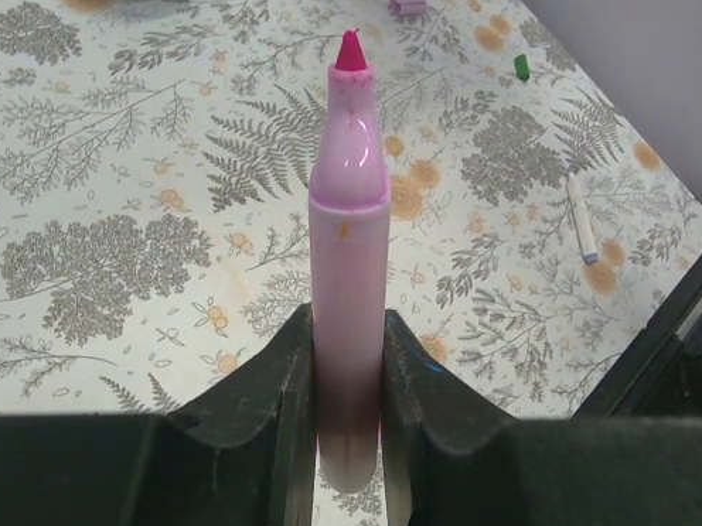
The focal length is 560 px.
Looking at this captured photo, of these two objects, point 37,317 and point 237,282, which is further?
point 237,282

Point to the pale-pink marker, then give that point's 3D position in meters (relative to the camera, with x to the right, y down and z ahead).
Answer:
(344, 234), at (-0.001, -0.005, 0.095)

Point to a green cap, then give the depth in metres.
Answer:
(522, 67), 0.634 metres

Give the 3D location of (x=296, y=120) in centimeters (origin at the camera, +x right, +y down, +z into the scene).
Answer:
(-4.7, -12.4, 48.1)

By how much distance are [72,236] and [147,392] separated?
0.382 ft

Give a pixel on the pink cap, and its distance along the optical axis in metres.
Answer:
(406, 4), 0.595 metres

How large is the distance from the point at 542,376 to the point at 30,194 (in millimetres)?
412

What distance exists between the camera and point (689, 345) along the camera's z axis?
539 mm

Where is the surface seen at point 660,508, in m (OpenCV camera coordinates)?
(0.017, 0.014, 0.031)

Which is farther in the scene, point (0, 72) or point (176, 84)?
point (176, 84)

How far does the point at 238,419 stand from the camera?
0.076 metres

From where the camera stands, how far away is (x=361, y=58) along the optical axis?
0.087 metres

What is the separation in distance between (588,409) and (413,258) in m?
0.196

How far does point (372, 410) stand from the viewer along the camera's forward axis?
0.122m

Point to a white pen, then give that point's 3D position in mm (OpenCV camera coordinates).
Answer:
(582, 219), at (234, -44, 558)

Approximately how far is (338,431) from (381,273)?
40 millimetres

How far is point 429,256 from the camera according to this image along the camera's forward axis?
1.551 ft

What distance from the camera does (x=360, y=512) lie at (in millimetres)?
363

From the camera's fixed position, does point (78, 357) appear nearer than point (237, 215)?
Yes

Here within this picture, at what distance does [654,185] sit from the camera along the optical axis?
0.643 m

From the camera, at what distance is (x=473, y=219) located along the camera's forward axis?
0.511 metres
